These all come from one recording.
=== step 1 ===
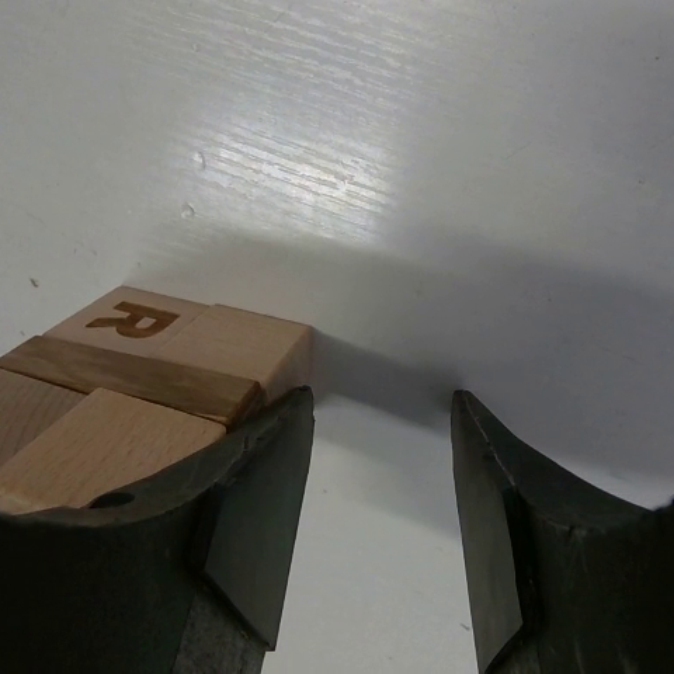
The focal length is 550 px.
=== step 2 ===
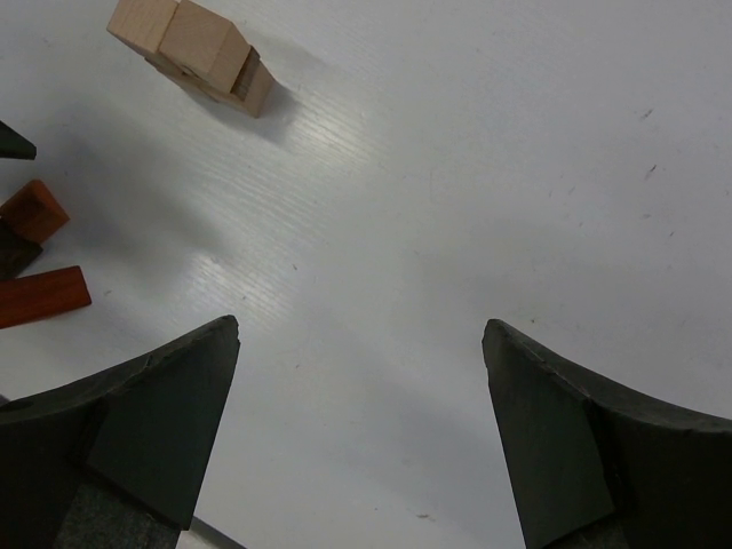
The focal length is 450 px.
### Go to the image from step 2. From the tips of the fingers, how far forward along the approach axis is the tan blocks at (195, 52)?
It's 151 mm.

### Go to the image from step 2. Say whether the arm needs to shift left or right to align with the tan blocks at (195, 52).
Left.

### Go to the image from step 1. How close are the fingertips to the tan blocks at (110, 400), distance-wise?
The gap is 65 mm.

